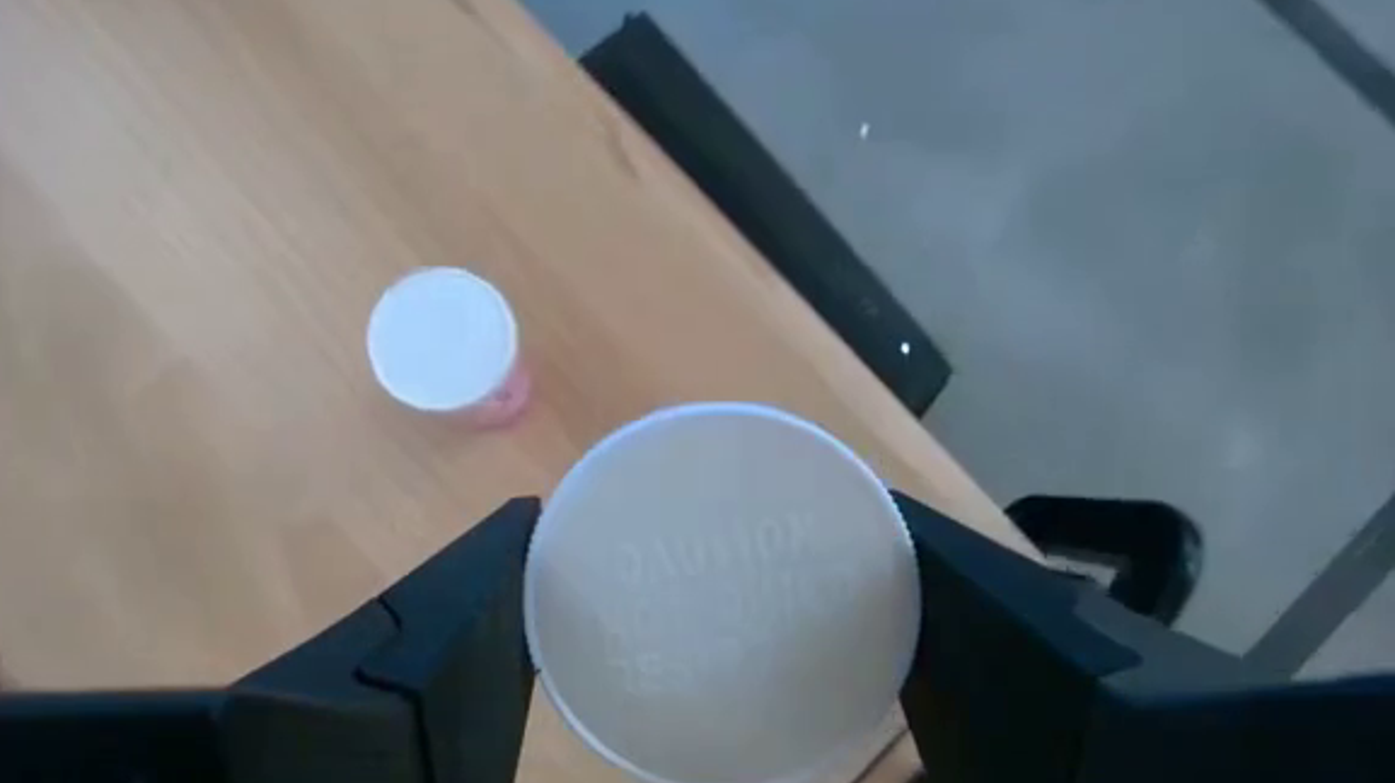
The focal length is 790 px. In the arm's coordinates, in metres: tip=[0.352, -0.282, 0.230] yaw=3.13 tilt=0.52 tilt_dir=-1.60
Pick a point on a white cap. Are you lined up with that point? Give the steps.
White cap: at (724, 590)
Going straight down, the gripper lands at: (714, 525)
Gap right in the picture ≈ -0.001 m
Gap up in the picture ≈ -0.007 m
Picture right, in the arm's axes = (cos(yaw), sin(yaw)) = (cos(3.13), sin(3.13)) = (-1.000, 0.012)
Picture up, in the arm's axes = (-sin(yaw), cos(yaw)) = (-0.012, -1.000)
Move = gap right × picture right + gap up × picture up = -0.001 × (-1.000, 0.012) + (-0.007) × (-0.012, -1.000) = (0.001, 0.007) m
Goal = tip + move = (0.352, -0.282) + (0.001, 0.007) = (0.353, -0.275) m
Length of the move = √(0.001² + 0.007²) = 0.007 m
Lined up (within 0.02 m)? 0.007 < 0.02, so yes
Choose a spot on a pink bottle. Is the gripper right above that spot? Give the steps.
Pink bottle: at (443, 341)
Going straight down, the gripper lands at: (714, 525)
Gap right in the picture ≈ -0.045 m
Gap up in the picture ≈ 0.031 m
Picture right, in the arm's axes = (cos(yaw), sin(yaw)) = (cos(3.13), sin(3.13)) = (-1.000, 0.012)
Picture up, in the arm's axes = (-sin(yaw), cos(yaw)) = (-0.012, -1.000)
Move = gap right × picture right + gap up × picture up = -0.045 × (-1.000, 0.012) + 0.031 × (-0.012, -1.000) = (0.045, -0.032) m
Goal = tip + move = (0.352, -0.282) + (0.045, -0.032) = (0.397, -0.314) m
Length of the move = √(0.045² + (-0.032)²) = 0.055 m
Lined up (within 0.02 m)? 0.055 ≥ 0.02, so no
